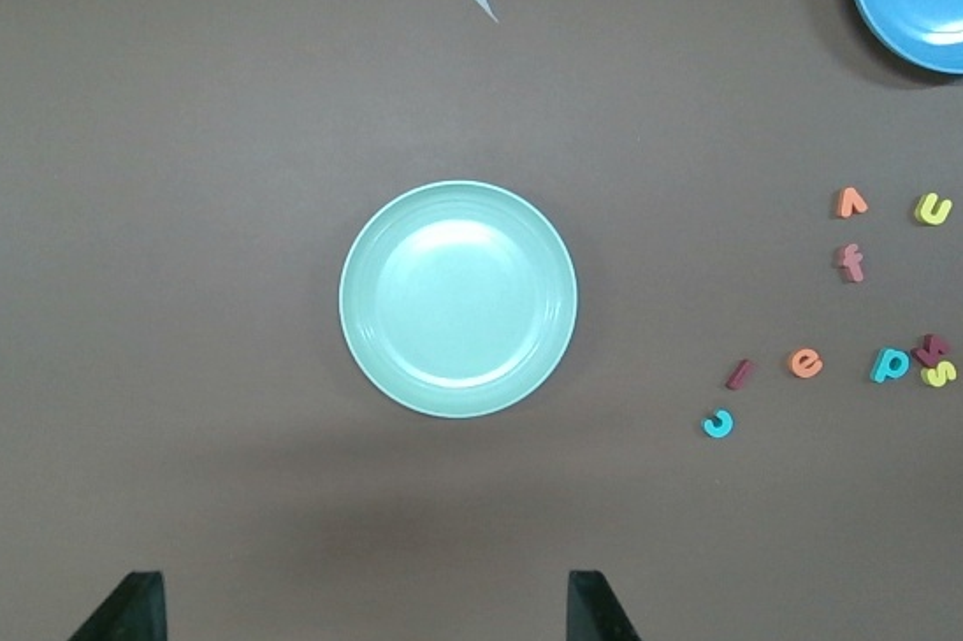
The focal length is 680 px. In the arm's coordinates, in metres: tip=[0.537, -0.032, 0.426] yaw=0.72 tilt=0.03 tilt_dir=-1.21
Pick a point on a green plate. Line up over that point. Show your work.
Green plate: at (459, 285)
Going straight down, the gripper lands at: (405, 344)
Offset right in the picture: about 0.047 m
Offset up in the picture: about 0.051 m
Picture right, in the arm's axes = (cos(yaw), sin(yaw)) = (cos(0.72), sin(0.72)) = (0.752, 0.659)
Picture up, in the arm's axes = (-sin(yaw), cos(yaw)) = (-0.659, 0.752)
Move = offset right * picture right + offset up * picture up = 0.047 * (0.752, 0.659) + 0.051 * (-0.659, 0.752) = (0.002, 0.069) m
Target = tip + move = (0.537, -0.032) + (0.002, 0.069) = (0.539, 0.037) m
Distance to move = sqrt(0.002^2 + 0.069^2) = 0.069 m
Lined up to begin with (within 0.02 m)? 0.069 >= 0.02, so no
